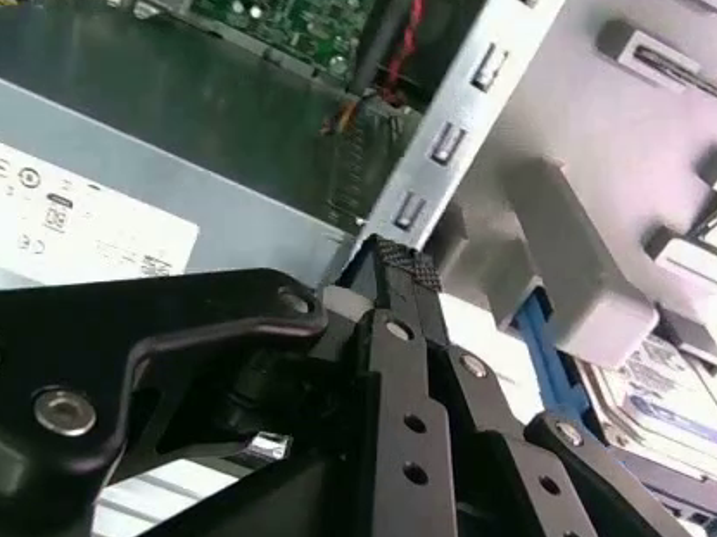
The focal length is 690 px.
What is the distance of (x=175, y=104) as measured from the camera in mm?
236

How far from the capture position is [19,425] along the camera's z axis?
0.065 meters

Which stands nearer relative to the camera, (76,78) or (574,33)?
(76,78)

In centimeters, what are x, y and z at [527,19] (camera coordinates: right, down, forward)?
(4.0, -5.9, 16.9)

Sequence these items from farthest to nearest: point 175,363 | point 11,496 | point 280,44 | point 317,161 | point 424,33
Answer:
1. point 280,44
2. point 317,161
3. point 424,33
4. point 175,363
5. point 11,496

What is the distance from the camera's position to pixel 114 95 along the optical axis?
8.67 inches

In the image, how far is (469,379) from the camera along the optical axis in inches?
4.76

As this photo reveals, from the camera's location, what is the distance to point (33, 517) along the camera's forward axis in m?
0.067

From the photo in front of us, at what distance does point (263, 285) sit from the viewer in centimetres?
11.1

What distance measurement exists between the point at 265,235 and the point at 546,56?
19.3 cm

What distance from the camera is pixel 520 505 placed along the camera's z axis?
86 millimetres

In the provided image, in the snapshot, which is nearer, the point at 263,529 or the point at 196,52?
the point at 263,529

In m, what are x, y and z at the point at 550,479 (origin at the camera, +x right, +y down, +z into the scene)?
(0.027, 0.029, 0.094)

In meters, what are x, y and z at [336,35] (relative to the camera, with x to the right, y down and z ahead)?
(-0.010, -0.107, 0.323)

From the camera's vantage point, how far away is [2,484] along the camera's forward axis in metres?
0.064

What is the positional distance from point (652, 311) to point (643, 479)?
70mm

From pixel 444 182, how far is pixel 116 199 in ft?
0.328

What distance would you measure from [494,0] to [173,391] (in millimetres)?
123

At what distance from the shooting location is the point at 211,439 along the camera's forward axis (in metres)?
0.103

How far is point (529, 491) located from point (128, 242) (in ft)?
0.542

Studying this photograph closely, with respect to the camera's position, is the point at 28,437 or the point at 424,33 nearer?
the point at 28,437

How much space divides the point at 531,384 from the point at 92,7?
32.3cm

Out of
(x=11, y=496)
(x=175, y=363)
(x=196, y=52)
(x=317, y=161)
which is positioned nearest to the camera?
(x=11, y=496)
